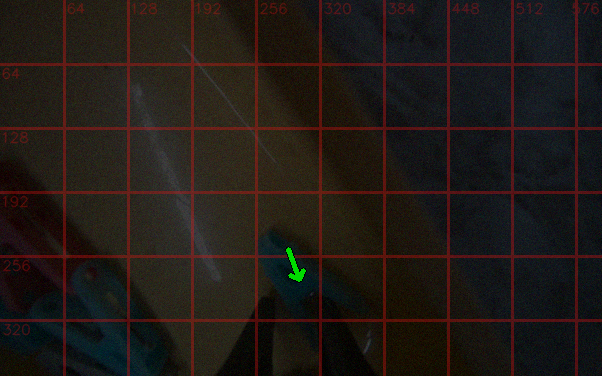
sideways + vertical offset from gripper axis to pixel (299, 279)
right: 1 mm and up: 16 mm
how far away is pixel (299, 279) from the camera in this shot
88 mm
